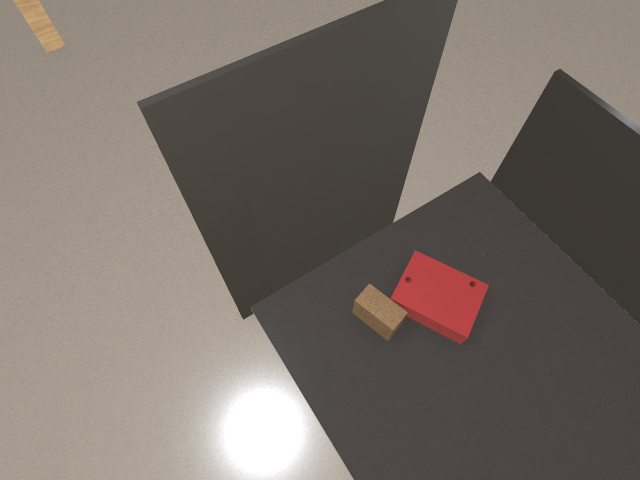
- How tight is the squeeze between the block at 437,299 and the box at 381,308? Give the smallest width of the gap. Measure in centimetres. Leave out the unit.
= 1.4
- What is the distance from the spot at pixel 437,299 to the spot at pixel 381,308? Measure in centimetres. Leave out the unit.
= 14.8
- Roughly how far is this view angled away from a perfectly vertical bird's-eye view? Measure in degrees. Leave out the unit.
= 29
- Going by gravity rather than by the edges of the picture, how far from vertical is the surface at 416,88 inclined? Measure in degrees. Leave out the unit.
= 0
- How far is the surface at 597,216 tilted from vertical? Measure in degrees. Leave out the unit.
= 0
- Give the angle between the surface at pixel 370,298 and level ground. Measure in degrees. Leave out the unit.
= 0
